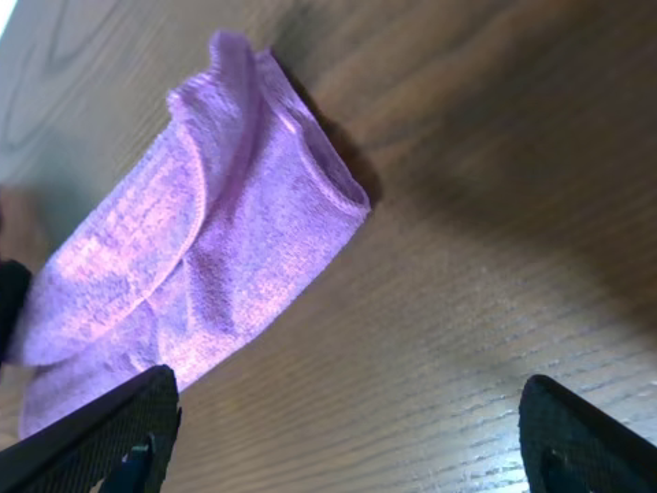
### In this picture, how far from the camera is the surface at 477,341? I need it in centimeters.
Around 14.8 centimeters.

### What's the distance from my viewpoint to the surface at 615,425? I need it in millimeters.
67 millimeters, roughly.

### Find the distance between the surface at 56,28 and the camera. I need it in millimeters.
348 millimeters, roughly.

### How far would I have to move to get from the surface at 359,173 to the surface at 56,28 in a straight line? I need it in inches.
Best guess: 12.3 inches.

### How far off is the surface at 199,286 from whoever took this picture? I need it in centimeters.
Estimated at 20.3 centimeters.

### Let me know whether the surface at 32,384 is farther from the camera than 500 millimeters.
no

